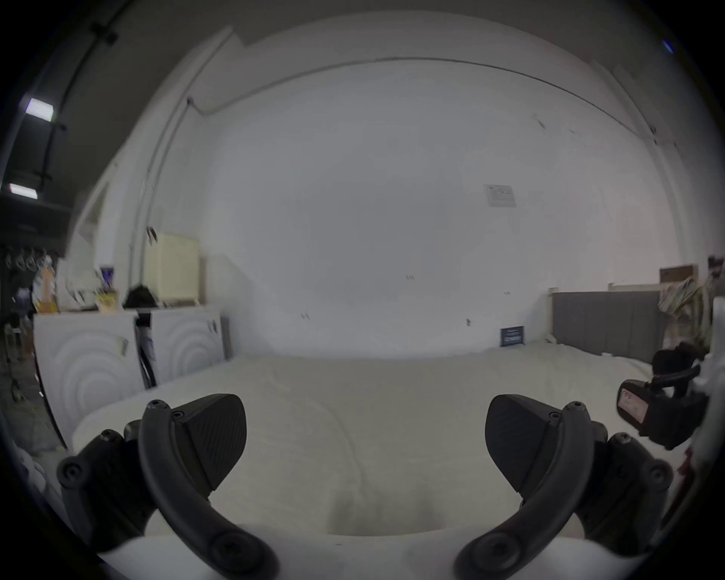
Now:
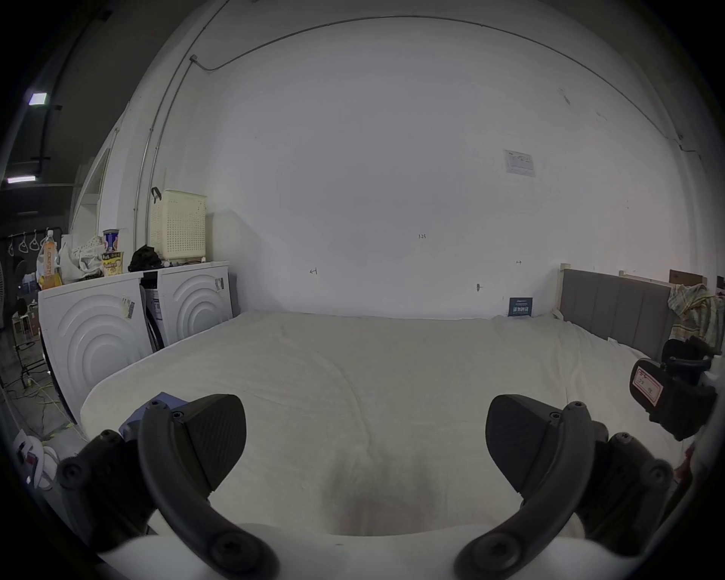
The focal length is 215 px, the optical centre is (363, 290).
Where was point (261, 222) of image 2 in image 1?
[253, 267]
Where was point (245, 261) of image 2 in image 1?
[237, 305]
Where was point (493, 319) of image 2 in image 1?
[485, 351]
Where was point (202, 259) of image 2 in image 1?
[195, 302]
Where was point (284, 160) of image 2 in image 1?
[274, 206]
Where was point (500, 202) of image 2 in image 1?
[483, 236]
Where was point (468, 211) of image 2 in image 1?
[453, 248]
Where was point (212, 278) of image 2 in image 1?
[204, 322]
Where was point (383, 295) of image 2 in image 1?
[374, 336]
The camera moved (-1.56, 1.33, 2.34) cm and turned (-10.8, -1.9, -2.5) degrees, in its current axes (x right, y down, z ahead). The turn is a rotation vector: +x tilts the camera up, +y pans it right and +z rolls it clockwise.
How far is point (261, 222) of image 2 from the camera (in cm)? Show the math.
In image 1: (253, 267)
Lens distortion: too large to triangulate
Estimated depth ~ 132.3 cm
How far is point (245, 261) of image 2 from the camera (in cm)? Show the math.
In image 1: (237, 305)
Lens distortion: too large to triangulate
Estimated depth ~ 139.2 cm
